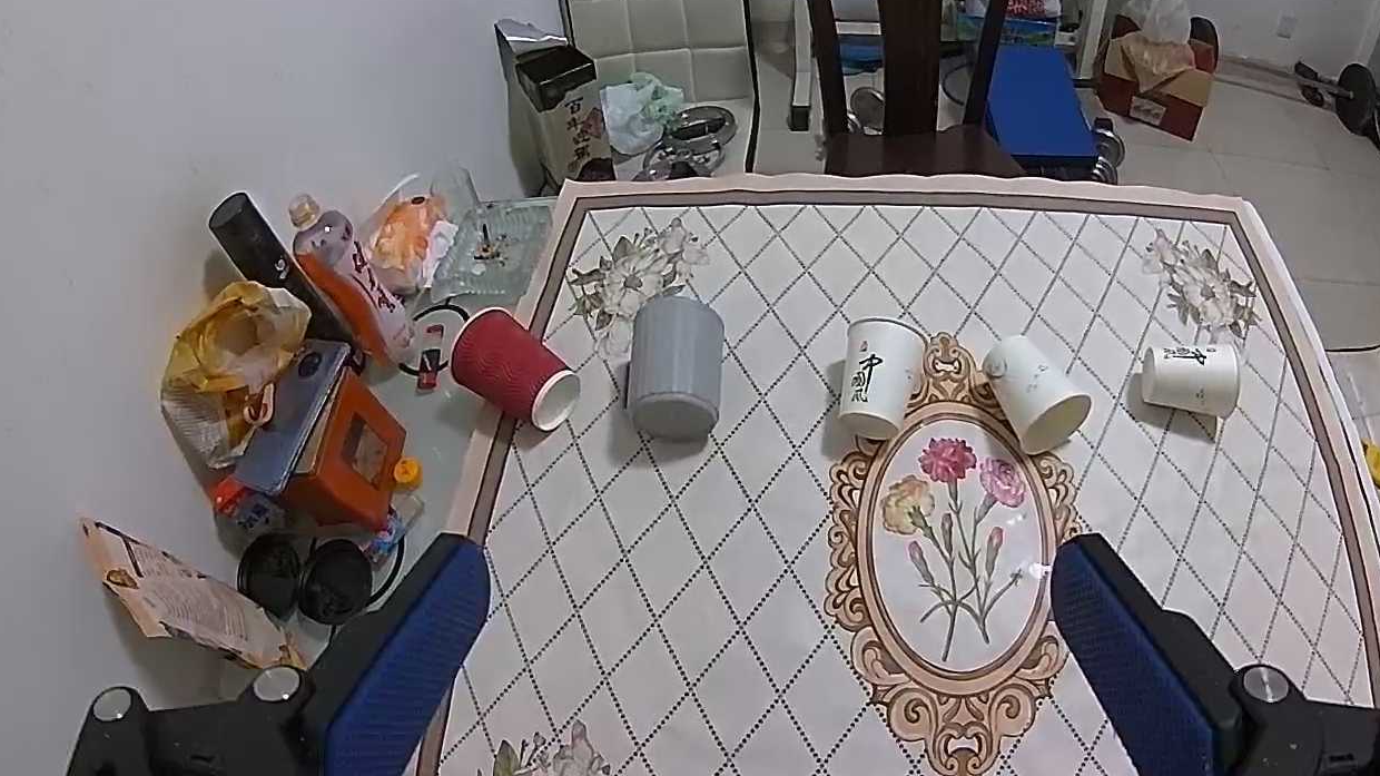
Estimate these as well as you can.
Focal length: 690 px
Operator: If the robot turned its wrist camera as little as possible so that the plain white cup near [1042, 404] just slipped out of view, would it turn left or right?
A: right
B: left
Robot: B
Operator: If the plain white cup near [1042, 404] started tipping sideways toward the red ribbed cup near [504, 363], which side of the plain white cup near [1042, 404], left or right as the camera sees it, would need a brace?
A: left
B: right
Robot: A
